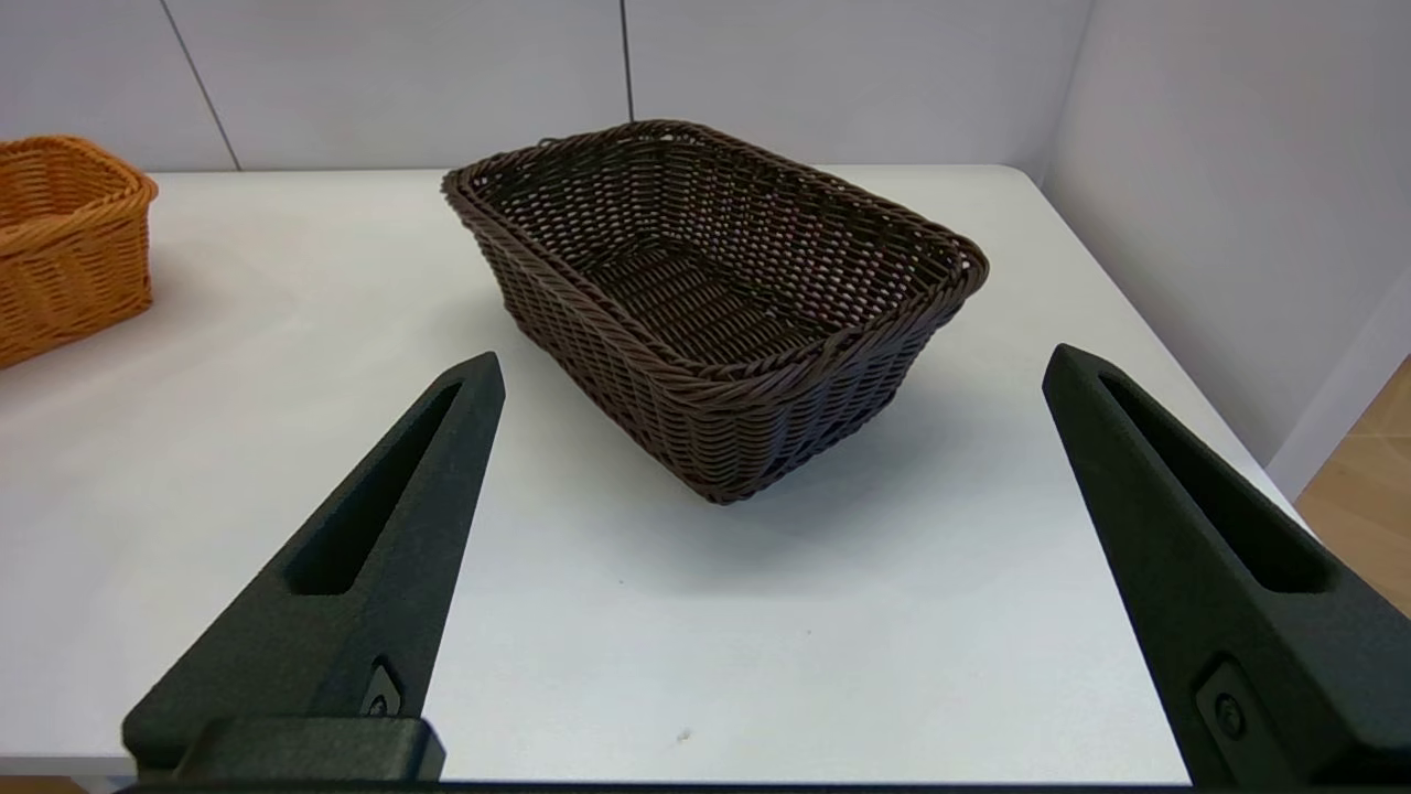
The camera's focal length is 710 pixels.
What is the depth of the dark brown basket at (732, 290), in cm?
46.1
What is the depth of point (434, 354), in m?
0.475
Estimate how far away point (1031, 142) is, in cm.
68.4
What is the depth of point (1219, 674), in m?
0.079
